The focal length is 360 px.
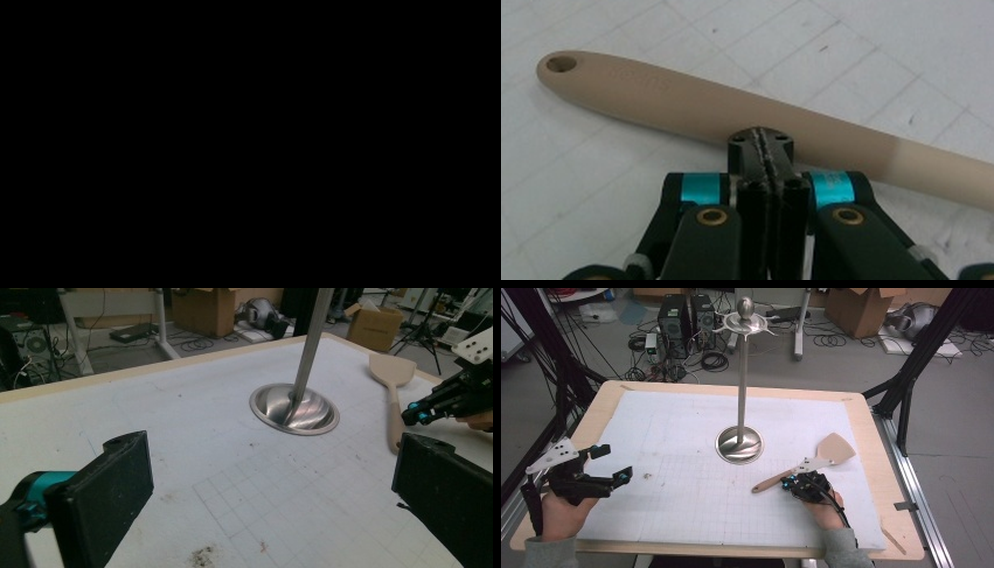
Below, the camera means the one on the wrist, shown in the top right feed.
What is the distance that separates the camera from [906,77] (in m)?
0.139

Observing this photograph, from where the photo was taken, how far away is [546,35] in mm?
143

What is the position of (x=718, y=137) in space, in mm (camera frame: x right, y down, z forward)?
(-8, -1, 101)

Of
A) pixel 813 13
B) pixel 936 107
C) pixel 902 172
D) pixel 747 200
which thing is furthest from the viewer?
pixel 813 13

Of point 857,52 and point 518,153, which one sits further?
point 857,52

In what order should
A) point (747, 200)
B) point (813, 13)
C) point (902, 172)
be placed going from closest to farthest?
point (747, 200), point (902, 172), point (813, 13)

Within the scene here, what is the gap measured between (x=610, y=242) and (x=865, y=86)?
4.06 inches

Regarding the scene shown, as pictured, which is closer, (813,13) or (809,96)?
(809,96)

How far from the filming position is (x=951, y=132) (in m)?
0.127

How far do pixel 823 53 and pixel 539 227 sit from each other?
0.118 meters

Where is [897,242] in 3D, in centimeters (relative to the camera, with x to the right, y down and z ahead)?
(2.5, 1.7, 6.1)

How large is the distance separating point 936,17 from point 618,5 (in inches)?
5.32

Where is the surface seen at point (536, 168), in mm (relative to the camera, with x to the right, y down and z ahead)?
(-70, 10, 113)

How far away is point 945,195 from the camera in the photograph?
4.35 inches

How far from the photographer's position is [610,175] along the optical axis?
11.4cm

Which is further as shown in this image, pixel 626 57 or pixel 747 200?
pixel 626 57

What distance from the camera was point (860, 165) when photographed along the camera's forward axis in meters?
0.098

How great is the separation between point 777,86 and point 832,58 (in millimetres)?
26

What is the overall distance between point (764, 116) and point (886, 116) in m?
0.055

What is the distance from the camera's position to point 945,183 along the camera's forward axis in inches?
4.30

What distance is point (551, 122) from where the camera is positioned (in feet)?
0.401

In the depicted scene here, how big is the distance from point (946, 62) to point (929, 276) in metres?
0.114

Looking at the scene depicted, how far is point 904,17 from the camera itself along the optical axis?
0.155 metres
